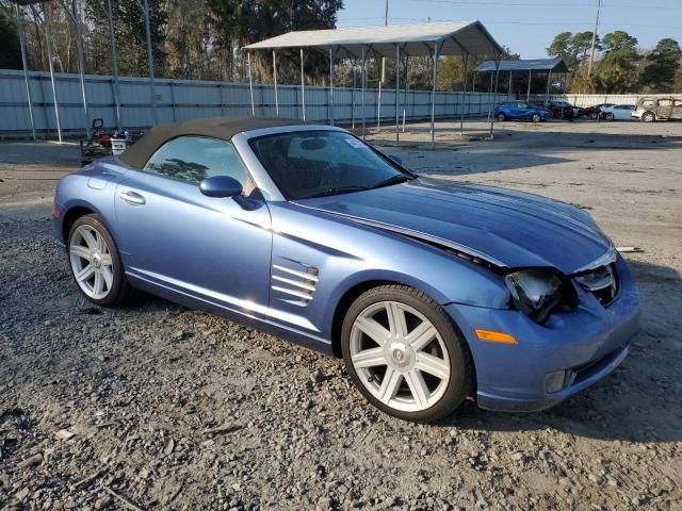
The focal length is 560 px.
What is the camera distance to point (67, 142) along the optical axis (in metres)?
20.0

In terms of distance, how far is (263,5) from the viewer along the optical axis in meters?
43.7

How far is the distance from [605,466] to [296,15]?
48.2 meters

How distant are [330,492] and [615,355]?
63.3 inches

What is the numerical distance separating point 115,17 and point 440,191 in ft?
131

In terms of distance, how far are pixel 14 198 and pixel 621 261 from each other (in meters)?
9.02

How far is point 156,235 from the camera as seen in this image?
3736 mm

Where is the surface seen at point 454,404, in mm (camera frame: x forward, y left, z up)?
(2713, -550, -721)

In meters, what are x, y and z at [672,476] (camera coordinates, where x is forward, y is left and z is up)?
(2.49, -1.48, -0.99)

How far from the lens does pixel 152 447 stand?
2664 millimetres

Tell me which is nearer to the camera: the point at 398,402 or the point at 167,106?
the point at 398,402

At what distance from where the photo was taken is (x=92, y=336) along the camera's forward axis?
384 centimetres

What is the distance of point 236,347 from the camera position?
146 inches

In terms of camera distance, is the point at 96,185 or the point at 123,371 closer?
the point at 123,371

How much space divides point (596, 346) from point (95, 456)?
2.40 meters

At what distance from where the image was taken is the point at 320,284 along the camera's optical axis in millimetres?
2996

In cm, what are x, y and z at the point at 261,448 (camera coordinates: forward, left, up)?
(267, 38, -92)

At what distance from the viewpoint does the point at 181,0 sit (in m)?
44.9

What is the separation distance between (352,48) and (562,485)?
26.4 meters

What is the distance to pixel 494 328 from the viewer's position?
2.50 meters

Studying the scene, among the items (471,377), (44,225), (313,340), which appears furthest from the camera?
(44,225)

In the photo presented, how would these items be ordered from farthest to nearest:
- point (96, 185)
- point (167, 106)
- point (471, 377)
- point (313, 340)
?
1. point (167, 106)
2. point (96, 185)
3. point (313, 340)
4. point (471, 377)

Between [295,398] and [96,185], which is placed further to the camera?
[96,185]
